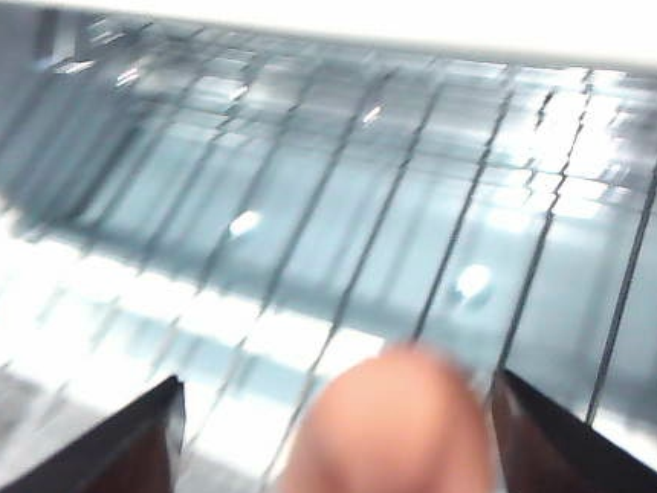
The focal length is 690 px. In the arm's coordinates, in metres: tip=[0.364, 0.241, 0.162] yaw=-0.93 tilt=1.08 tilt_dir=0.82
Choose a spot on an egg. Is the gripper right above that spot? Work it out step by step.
Egg: pixel (387, 469)
Where the gripper would land: (364, 424)
Offset right in the picture ≈ 0.004 m
Offset up in the picture ≈ -0.009 m
Picture right, in the arm's axes = (cos(yaw), sin(yaw)) = (cos(-0.93), sin(-0.93)) = (0.598, -0.802)
Picture up, in the arm's axes = (-sin(yaw), cos(yaw)) = (0.802, 0.598)
Move = offset right · picture right + offset up · picture up = 0.004 · (0.598, -0.802) + (-0.009) · (0.802, 0.598) = (-0.005, -0.009) m
Target = tip + move = (0.364, 0.241) + (-0.005, -0.009) = (0.359, 0.232) m
Distance to move = √((-0.005)² + (-0.009)²) = 0.010 m
Lined up (within 0.02 m)? 0.010 < 0.02, so yes
